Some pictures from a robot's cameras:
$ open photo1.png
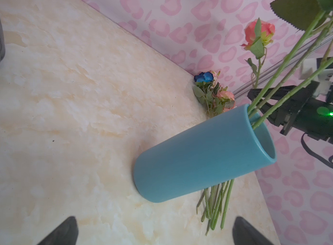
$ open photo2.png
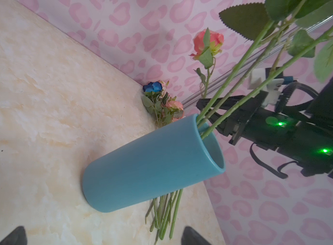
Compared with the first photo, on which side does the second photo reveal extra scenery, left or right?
right
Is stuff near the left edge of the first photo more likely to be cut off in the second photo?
yes
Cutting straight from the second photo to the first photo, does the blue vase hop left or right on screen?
right
